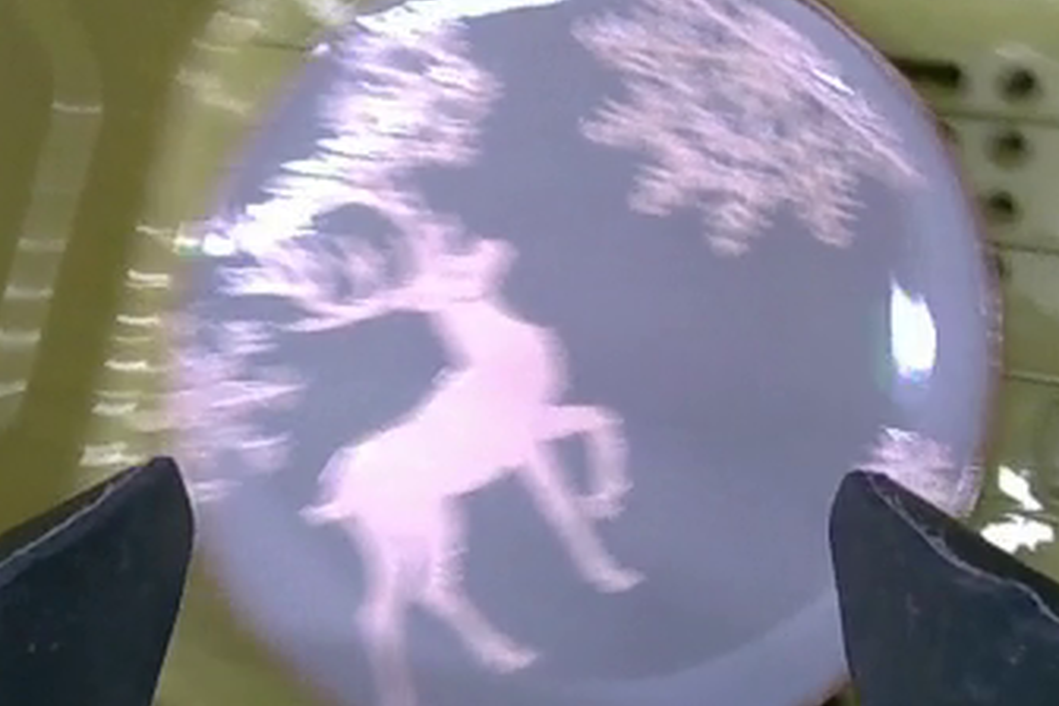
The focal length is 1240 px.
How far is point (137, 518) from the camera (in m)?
0.13
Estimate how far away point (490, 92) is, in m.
0.31
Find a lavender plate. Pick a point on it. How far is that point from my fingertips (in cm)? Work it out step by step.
Where the fingertips would meet: at (506, 497), depth ≈ 14.9 cm
Lavender plate: at (590, 253), depth ≈ 29.9 cm
Ahead = object depth - fingertip depth = 29.9 - 14.9 = 15.0 cm
Right of the fingertips ≈ 1.4 cm
Down from the fingertips ≈ -4.2 cm
Straight-line distance = √(ahead² + right² + down²) = √(15.0² + 1.4² + (-4.2)²) = 15.6 cm
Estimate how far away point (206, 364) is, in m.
0.33
